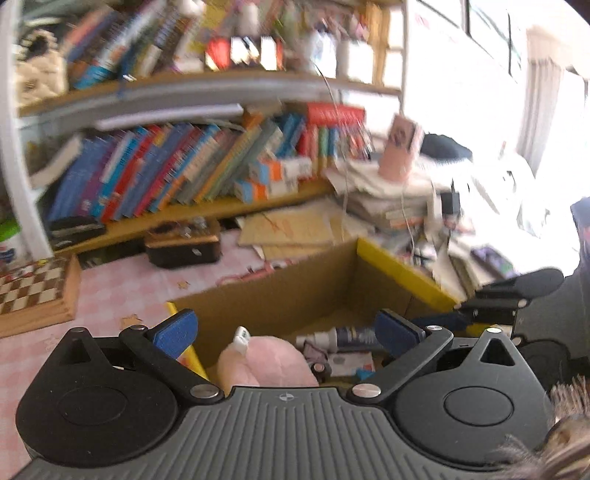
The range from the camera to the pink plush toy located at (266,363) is 7.6 inches.
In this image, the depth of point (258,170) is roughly 23.5 inches.
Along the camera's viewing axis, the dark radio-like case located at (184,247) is 17.4 inches out.
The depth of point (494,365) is 2.3 inches.
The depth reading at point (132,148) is 18.6 inches.
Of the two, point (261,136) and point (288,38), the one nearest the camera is point (288,38).
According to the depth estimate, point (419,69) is 39.9 inches from the camera.
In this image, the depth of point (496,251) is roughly 16.5 inches.
